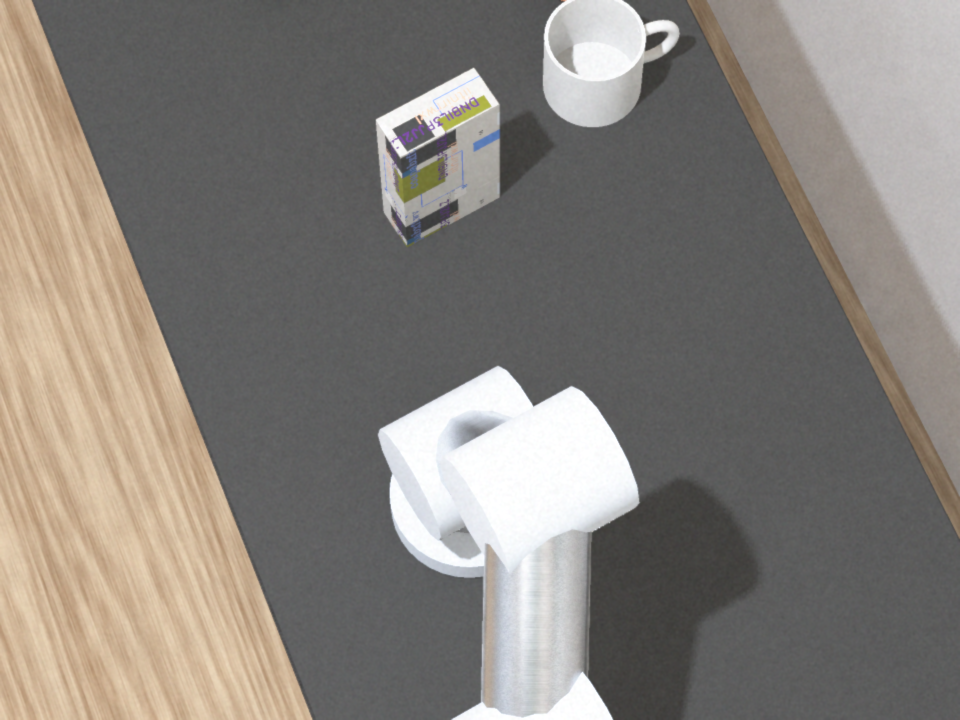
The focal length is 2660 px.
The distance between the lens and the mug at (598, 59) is 242cm.
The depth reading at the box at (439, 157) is 224cm.
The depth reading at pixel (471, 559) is 220cm.
